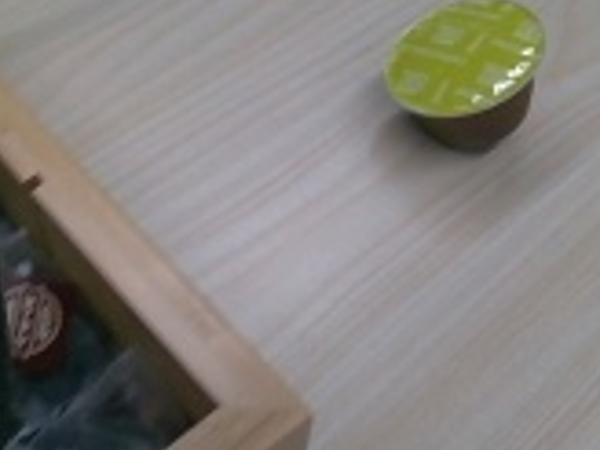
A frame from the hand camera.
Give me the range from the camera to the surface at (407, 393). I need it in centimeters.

The surface at (407, 393) sits about 23.0 cm away.

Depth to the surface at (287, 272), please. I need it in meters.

About 0.253 m.

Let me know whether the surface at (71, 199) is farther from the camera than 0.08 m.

Yes.

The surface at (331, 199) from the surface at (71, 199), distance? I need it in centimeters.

11.6 cm

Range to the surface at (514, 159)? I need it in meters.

Estimated at 0.287 m.

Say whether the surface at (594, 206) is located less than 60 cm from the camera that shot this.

Yes.

